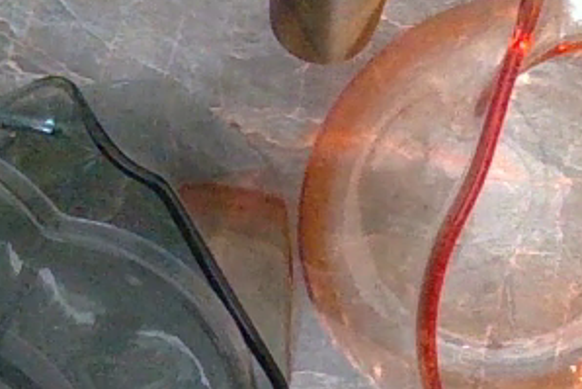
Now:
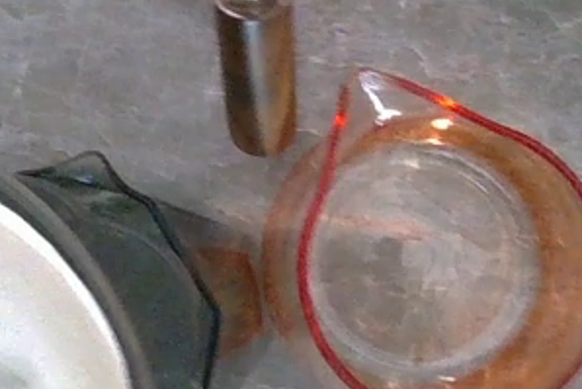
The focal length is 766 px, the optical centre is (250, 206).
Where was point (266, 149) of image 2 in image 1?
[333, 52]
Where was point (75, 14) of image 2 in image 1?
out of view
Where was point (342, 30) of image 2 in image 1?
out of view
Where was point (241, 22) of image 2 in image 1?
out of view
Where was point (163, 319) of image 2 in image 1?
out of view
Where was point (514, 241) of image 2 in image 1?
out of view
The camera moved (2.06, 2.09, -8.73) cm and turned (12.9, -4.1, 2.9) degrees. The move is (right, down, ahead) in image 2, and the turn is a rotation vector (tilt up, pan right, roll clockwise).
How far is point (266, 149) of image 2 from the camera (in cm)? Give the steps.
Same point in image 1: (333, 52)
Lens distortion: small
Without the rotation = (333, 52) rotated by (-12.9, 4.1, -2.9) degrees = (383, 221)
Parallax in x = 383 - 266 = 117 px
Pixels from centre = 383 - 250 = 133 px
Depth = (focal length * move right - pixels from centre * move ahead) / parallax = (766 * 2.06 - 133 * (-8.73)) / 117 = (1577.96 - (-1161.09)) / 117 = 2739.05 / 117 = 23.4 cm
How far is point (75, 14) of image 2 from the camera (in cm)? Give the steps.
Same point in image 1: out of view, so can't triangulate
Depth by eye ≈ 28.7 cm
